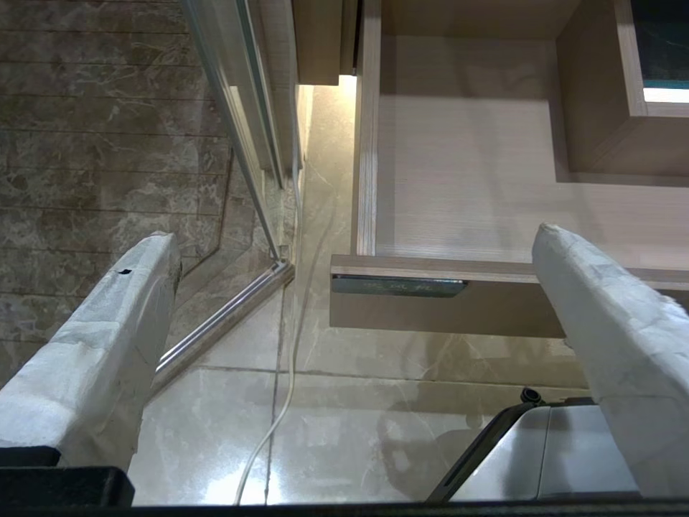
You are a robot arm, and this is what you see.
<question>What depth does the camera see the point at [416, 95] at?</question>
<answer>About 57 centimetres</answer>
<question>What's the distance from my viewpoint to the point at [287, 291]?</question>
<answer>About 72 centimetres</answer>
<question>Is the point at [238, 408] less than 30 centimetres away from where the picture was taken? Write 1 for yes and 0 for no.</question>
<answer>0</answer>
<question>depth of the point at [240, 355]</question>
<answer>About 69 centimetres</answer>
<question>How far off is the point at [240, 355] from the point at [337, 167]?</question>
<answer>About 35 centimetres</answer>
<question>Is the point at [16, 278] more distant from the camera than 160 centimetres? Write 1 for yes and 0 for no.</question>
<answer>0</answer>
